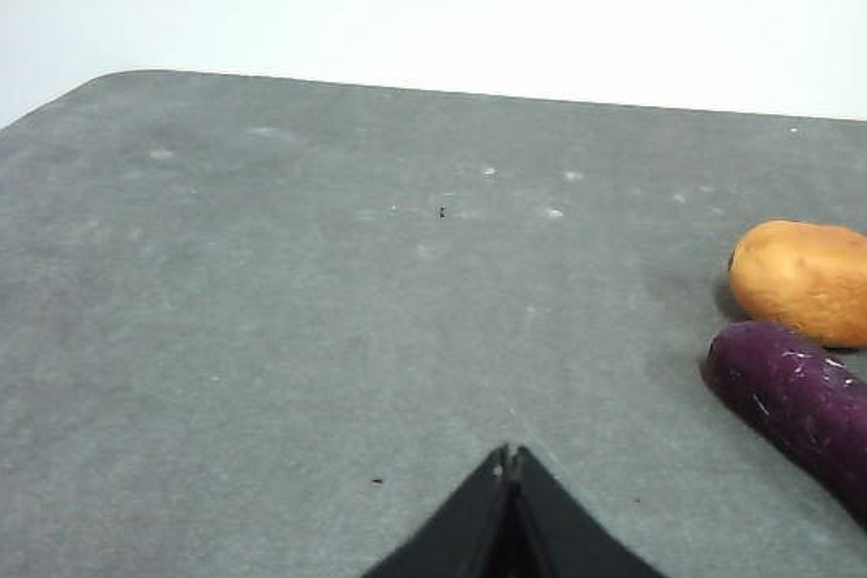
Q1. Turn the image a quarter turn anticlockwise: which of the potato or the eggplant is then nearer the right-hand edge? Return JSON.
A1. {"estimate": "the eggplant"}

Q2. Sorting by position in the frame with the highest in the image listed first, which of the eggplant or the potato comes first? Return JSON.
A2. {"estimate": "the potato"}

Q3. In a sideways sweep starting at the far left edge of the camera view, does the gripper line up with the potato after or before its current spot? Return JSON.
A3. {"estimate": "after"}

